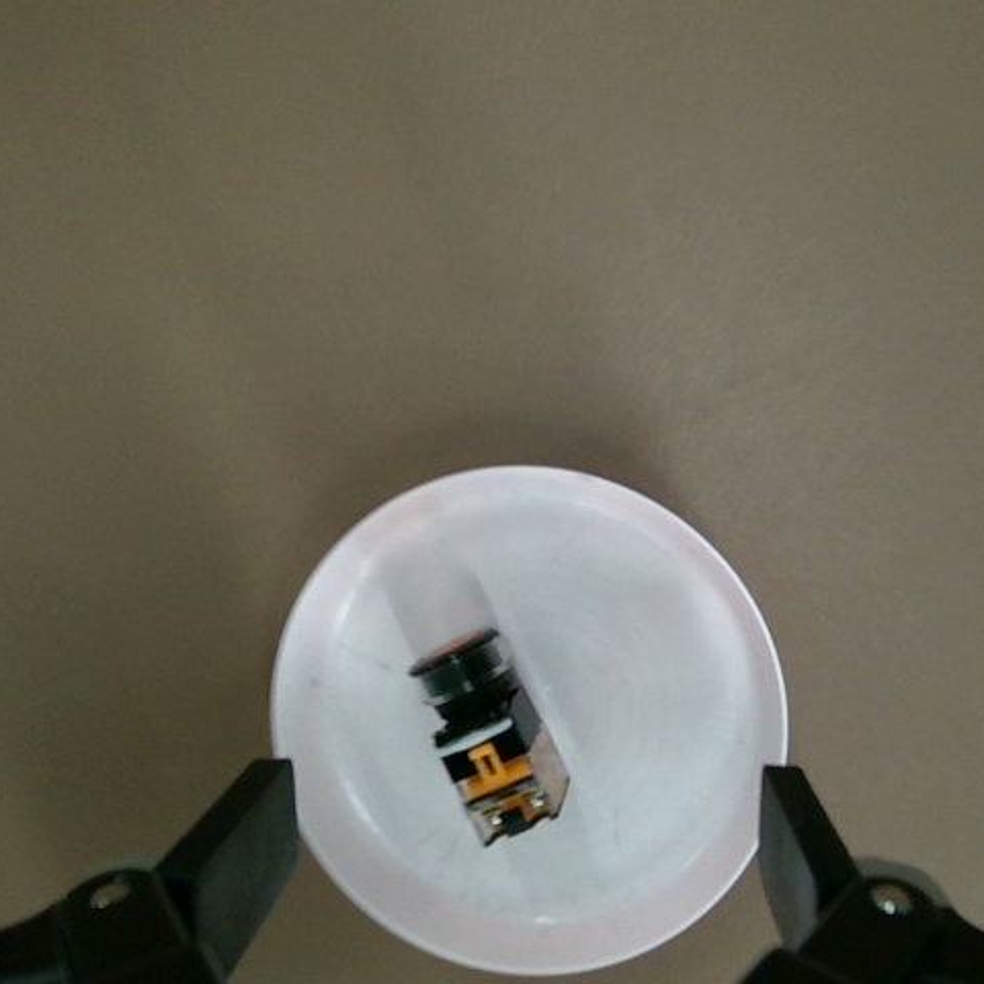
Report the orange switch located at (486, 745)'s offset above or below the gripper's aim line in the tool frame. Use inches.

1.3 in down

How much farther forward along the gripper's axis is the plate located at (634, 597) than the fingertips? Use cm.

around 12.4 cm

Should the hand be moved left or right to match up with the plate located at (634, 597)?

right

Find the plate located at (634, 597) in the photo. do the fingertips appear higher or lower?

lower

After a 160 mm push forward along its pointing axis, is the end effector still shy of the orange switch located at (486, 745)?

no

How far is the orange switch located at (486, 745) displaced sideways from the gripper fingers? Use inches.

0.8 in to the left

